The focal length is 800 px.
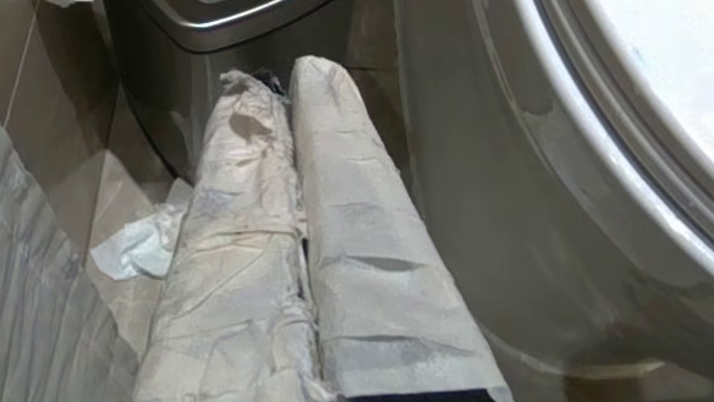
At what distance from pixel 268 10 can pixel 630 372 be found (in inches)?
18.69

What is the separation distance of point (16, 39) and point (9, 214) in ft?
1.06

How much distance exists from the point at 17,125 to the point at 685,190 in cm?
44.9

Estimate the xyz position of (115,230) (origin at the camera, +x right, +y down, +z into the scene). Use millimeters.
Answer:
(-259, 32, 829)

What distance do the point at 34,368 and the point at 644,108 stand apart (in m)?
0.29

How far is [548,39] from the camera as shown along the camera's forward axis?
17.19 inches

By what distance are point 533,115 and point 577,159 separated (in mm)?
37

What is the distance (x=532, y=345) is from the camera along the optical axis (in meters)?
0.79

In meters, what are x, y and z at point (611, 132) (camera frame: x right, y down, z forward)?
(0.119, -0.034, 0.412)

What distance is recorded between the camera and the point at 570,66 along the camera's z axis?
0.43m

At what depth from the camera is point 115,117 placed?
2.918ft

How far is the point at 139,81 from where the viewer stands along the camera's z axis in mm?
702

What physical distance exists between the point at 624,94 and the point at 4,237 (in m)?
0.29

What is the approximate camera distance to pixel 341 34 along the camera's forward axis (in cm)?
68.8

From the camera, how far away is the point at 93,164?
81.6 cm

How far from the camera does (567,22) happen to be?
418 mm

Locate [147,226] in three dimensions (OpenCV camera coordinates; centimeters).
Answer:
(-22.4, 2.8, 82.8)

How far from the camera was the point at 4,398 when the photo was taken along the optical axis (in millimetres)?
298
